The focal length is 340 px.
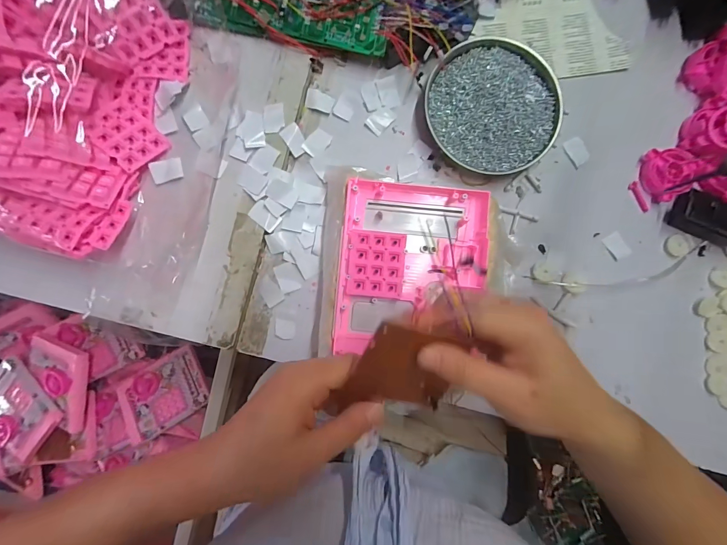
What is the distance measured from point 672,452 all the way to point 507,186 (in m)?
0.254

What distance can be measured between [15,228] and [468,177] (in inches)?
16.08

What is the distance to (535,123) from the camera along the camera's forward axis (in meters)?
0.340

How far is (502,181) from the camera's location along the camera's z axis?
1.167ft

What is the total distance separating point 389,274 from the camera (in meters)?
0.310

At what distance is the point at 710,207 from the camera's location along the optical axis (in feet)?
1.071

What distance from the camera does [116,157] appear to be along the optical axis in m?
0.308

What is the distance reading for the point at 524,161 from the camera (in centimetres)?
33.9

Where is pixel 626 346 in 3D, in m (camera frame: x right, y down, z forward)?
(0.274, 0.077, 0.352)

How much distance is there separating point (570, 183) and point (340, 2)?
0.296m

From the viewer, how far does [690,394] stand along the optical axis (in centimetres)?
36.1

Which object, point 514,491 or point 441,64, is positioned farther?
point 514,491

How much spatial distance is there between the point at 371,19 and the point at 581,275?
0.334 meters

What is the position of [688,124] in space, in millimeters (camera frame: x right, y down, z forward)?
(344, -157, 358)

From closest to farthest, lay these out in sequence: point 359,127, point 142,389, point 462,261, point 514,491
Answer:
point 462,261 < point 359,127 < point 514,491 < point 142,389

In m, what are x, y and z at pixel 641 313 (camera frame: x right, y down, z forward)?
(0.287, 0.042, 0.349)

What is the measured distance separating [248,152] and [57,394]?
2.033 feet

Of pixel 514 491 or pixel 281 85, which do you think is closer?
pixel 281 85

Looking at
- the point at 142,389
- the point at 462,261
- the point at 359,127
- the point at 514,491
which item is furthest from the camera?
the point at 142,389

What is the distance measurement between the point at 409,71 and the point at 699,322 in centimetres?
40.6

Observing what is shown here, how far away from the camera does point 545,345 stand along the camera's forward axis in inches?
7.60

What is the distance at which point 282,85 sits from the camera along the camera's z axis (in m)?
0.341

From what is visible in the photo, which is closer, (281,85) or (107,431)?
(281,85)
